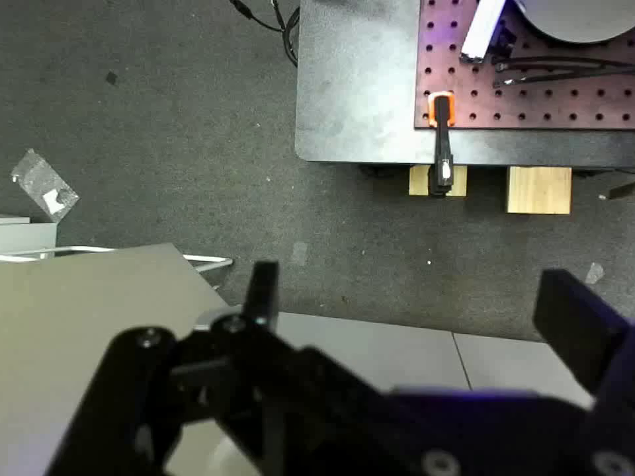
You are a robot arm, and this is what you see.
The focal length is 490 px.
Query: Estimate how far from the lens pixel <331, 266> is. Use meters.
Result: Pixel <331, 266> sits about 1.555 m away.
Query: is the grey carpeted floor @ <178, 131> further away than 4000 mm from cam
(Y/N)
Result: N
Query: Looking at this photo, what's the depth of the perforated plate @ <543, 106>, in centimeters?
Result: 63.8 cm.
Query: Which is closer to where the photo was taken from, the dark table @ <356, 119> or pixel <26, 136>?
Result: The dark table @ <356, 119> is nearer the lens.
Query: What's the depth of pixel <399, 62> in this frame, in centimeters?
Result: Approximately 68.3 cm.
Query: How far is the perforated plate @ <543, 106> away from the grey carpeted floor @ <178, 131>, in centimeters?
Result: The distance is about 129.6 cm.
